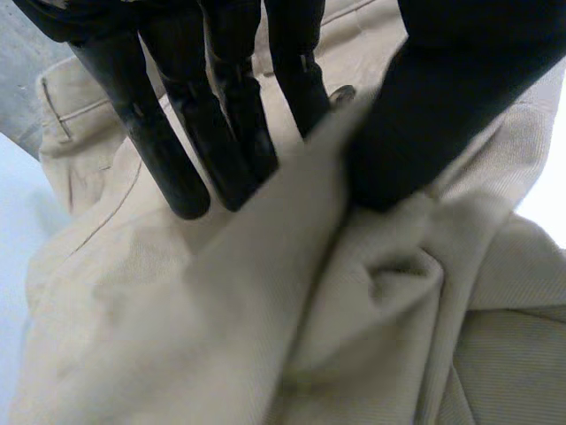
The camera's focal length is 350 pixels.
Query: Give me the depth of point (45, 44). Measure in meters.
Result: Around 0.408m.
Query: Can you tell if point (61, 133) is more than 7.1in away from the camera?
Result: yes
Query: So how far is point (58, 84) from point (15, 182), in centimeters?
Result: Straight line: 16.7cm.
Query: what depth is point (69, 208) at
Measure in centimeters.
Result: It's 28.1cm away.
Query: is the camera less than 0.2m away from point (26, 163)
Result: no
